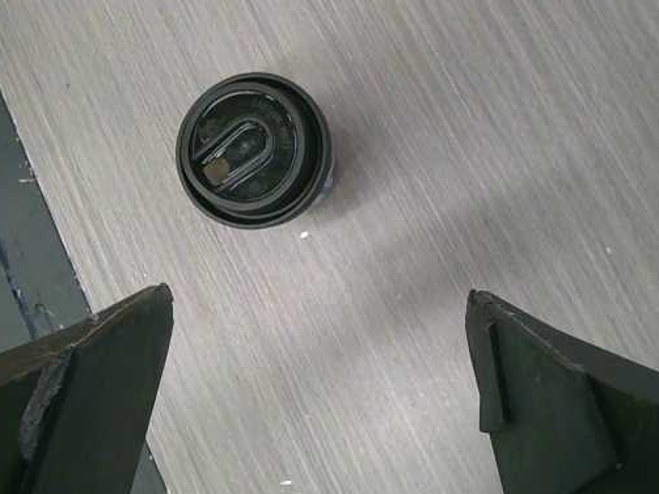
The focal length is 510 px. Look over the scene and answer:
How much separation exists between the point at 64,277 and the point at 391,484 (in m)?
0.31

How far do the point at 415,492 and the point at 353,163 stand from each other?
0.783 feet

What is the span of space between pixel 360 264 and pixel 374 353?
2.54 inches

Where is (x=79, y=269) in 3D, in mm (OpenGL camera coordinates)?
(-207, -18, -421)

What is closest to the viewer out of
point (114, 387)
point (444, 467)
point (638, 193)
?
point (114, 387)

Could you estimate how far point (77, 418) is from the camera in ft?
0.31

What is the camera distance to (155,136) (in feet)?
1.33

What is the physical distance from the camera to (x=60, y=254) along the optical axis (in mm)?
424

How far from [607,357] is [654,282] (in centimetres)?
28.3

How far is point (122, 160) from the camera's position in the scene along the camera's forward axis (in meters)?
0.41

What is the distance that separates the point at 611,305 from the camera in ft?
1.10

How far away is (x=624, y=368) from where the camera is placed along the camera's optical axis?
0.09 meters

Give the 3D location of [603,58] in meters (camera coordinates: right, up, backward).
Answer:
(0.180, 0.124, -0.335)

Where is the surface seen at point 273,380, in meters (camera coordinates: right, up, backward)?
(-0.042, -0.100, -0.386)

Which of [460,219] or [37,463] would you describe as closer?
[37,463]

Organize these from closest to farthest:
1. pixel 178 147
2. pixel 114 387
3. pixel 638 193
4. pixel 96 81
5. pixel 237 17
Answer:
pixel 114 387, pixel 178 147, pixel 638 193, pixel 237 17, pixel 96 81

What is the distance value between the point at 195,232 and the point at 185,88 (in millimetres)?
113

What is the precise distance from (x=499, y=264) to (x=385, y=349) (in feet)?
0.33

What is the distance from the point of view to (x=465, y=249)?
35.5 cm

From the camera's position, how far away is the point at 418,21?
1.180 feet

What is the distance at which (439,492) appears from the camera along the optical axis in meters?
0.36

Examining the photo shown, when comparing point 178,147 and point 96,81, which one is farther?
point 96,81
